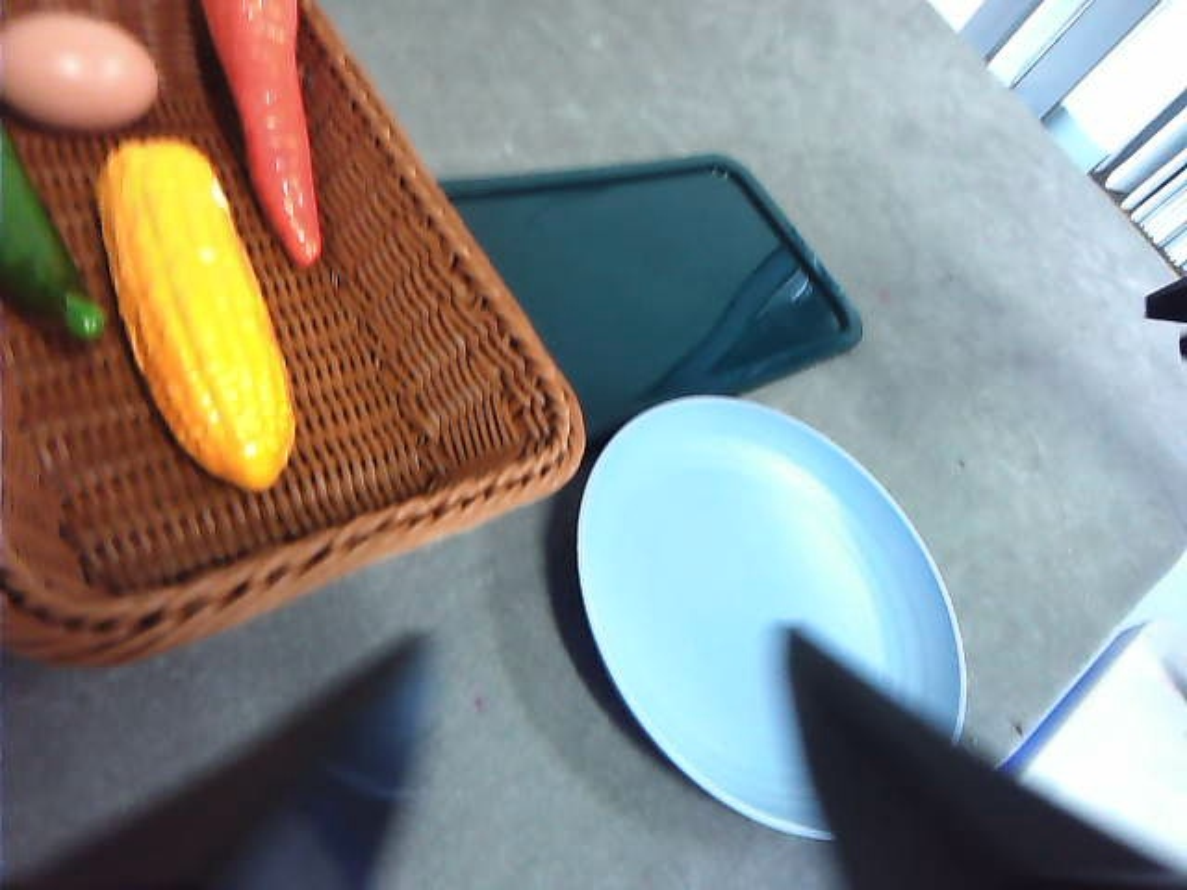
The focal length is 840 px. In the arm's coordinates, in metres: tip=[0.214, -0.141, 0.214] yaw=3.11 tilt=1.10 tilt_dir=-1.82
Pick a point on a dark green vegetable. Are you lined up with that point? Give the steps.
Dark green vegetable: at (38, 251)
Where the gripper would land, going straight down: below the picture
Gap right in the picture ≈ -0.156 m
Gap up in the picture ≈ 0.180 m
Picture right, in the arm's axes = (cos(yaw), sin(yaw)) = (cos(3.11), sin(3.11)) = (-1.000, 0.032)
Picture up, in the arm's axes = (-sin(yaw), cos(yaw)) = (-0.032, -1.000)
Move = gap right × picture right + gap up × picture up = -0.156 × (-1.000, 0.032) + 0.180 × (-0.032, -1.000) = (0.150, -0.185) m
New position = tip + move = (0.214, -0.141) + (0.150, -0.185) = (0.364, -0.326) m
Length of the move = √(0.150² + (-0.185)²) = 0.238 m
Lined up (within 0.02 m)? 0.238 ≥ 0.02, so no
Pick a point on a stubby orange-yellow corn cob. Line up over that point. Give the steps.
Stubby orange-yellow corn cob: at (195, 312)
Where the gripper would land, going straight down: below the picture
Gap right in the picture ≈ -0.099 m
Gap up in the picture ≈ 0.158 m
Picture right, in the arm's axes = (cos(yaw), sin(yaw)) = (cos(3.11), sin(3.11)) = (-1.000, 0.032)
Picture up, in the arm's axes = (-sin(yaw), cos(yaw)) = (-0.032, -1.000)
Move = gap right × picture right + gap up × picture up = -0.099 × (-1.000, 0.032) + 0.158 × (-0.032, -1.000) = (0.094, -0.161) m
New position = tip + move = (0.214, -0.141) + (0.094, -0.161) = (0.308, -0.302) m
Length of the move = √(0.094² + (-0.161)²) = 0.186 m
Lined up before the move (within 0.02 m)? 0.186 ≥ 0.02, so no
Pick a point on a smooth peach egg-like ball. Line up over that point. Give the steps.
Smooth peach egg-like ball: at (75, 71)
Where the gripper would land, going straight down: below the picture
Gap right in the picture ≈ -0.174 m
Gap up in the picture ≈ 0.264 m
Picture right, in the arm's axes = (cos(yaw), sin(yaw)) = (cos(3.11), sin(3.11)) = (-1.000, 0.032)
Picture up, in the arm's axes = (-sin(yaw), cos(yaw)) = (-0.032, -1.000)
Move = gap right × picture right + gap up × picture up = -0.174 × (-1.000, 0.032) + 0.264 × (-0.032, -1.000) = (0.166, -0.270) m
New position = tip + move = (0.214, -0.141) + (0.166, -0.270) = (0.380, -0.411) m
Length of the move = √(0.166² + (-0.270)²) = 0.317 m
Lined up before the move (within 0.02 m)? 0.317 ≥ 0.02, so no
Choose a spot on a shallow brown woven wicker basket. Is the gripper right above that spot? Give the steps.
Shallow brown woven wicker basket: at (466, 397)
Where the gripper would land, going straight down: below the picture
Gap right in the picture ≈ -0.003 m
Gap up in the picture ≈ 0.177 m
Picture right, in the arm's axes = (cos(yaw), sin(yaw)) = (cos(3.11), sin(3.11)) = (-1.000, 0.032)
Picture up, in the arm's axes = (-sin(yaw), cos(yaw)) = (-0.032, -1.000)
Move = gap right × picture right + gap up × picture up = -0.003 × (-1.000, 0.032) + 0.177 × (-0.032, -1.000) = (-0.003, -0.177) m
New position = tip + move = (0.214, -0.141) + (-0.003, -0.177) = (0.211, -0.318) m
Length of the move = √((-0.003)² + (-0.177)²) = 0.177 m
Lined up (within 0.02 m)? 0.177 ≥ 0.02, so no
